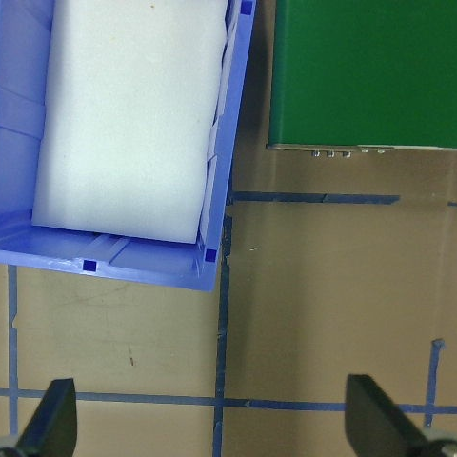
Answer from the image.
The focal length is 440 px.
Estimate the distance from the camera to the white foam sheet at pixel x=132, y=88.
0.440 m
